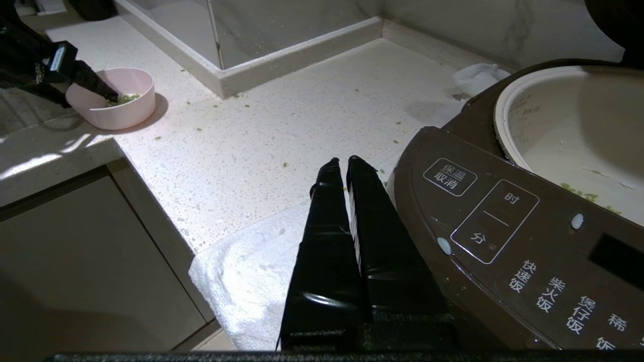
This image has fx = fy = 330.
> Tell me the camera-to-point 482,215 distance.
I'd say 0.144 meters.
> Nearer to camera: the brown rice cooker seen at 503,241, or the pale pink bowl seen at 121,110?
Pretty sure it's the brown rice cooker.
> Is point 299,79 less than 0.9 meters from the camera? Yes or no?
yes
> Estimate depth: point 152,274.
About 0.715 meters.
